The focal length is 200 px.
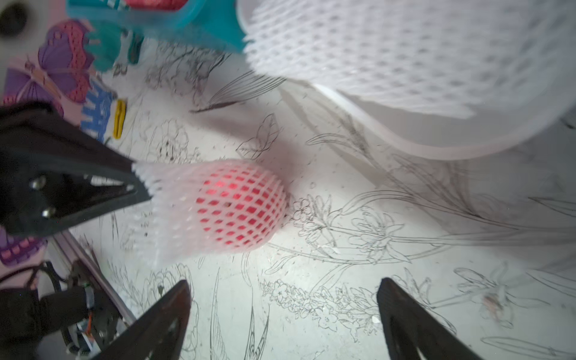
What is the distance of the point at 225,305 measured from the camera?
0.818 ft

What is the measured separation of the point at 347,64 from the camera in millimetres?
118

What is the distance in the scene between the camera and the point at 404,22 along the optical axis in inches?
4.13

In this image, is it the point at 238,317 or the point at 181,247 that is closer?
the point at 181,247

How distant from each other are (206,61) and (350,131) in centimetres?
24.3

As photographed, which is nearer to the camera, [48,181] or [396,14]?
[396,14]

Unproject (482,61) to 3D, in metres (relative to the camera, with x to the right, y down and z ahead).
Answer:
(0.097, -0.052, 0.098)

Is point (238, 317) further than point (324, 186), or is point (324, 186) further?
point (238, 317)

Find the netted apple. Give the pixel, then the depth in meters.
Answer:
(240, 202), 0.164 meters

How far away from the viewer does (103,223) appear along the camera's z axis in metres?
0.42

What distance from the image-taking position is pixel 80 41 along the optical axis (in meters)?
0.51

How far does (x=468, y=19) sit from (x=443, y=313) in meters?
0.18

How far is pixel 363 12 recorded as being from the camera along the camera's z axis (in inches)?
4.37

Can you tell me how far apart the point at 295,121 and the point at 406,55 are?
0.13 metres

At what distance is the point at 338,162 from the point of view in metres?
0.20

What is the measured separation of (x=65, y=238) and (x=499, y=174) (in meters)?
0.79

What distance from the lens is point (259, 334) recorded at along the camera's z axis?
224 mm

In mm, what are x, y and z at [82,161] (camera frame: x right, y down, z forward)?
(-125, -9, 126)
